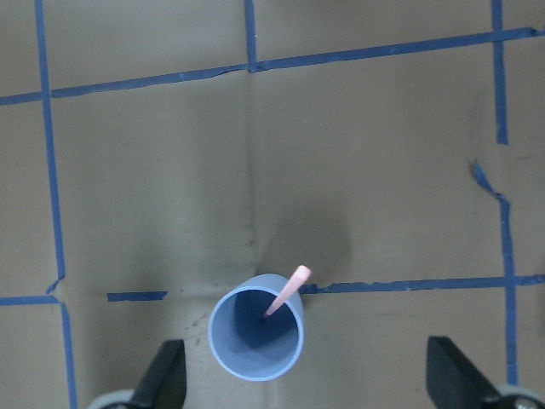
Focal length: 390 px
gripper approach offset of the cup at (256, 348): 206 mm
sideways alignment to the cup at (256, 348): Left: 30 mm
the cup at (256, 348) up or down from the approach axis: Down
